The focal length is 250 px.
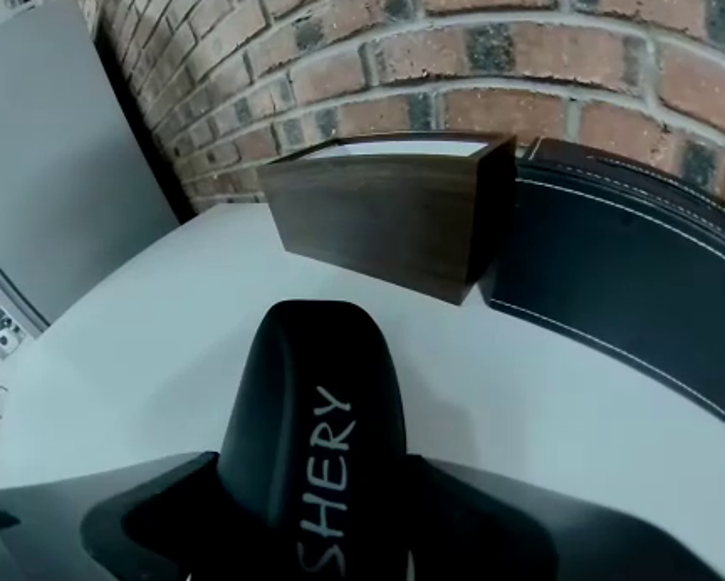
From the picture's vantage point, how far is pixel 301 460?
0.075 metres

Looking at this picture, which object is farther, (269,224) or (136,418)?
(269,224)

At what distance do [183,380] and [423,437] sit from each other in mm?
178

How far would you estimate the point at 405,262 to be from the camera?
19.0cm

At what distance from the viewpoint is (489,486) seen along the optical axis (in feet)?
0.243

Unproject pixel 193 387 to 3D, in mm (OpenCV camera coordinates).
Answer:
(-125, 70, 151)

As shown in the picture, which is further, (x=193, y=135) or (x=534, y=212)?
(x=193, y=135)

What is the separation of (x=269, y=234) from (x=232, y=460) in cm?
31.3

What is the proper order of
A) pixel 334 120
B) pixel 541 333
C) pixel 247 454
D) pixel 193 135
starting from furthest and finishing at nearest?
pixel 193 135, pixel 334 120, pixel 541 333, pixel 247 454

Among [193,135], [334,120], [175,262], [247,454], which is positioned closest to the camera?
[247,454]

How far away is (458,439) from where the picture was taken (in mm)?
114

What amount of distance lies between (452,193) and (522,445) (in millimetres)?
136

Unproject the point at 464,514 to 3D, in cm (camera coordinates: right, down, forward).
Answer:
(4.0, 7.5, 6.7)

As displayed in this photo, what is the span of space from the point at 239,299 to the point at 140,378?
0.121 metres

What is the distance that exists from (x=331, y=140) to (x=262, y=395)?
304 mm

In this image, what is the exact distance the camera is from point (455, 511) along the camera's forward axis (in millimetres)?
71

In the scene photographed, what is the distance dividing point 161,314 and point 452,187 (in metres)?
0.304

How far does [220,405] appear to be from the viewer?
13.9cm

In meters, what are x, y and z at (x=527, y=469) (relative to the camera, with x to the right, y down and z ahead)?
(0.085, 0.081, 0.097)

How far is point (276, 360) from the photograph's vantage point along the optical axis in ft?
0.317

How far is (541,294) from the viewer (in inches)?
5.67

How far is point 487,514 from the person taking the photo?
0.196 ft

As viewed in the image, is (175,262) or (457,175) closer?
(457,175)
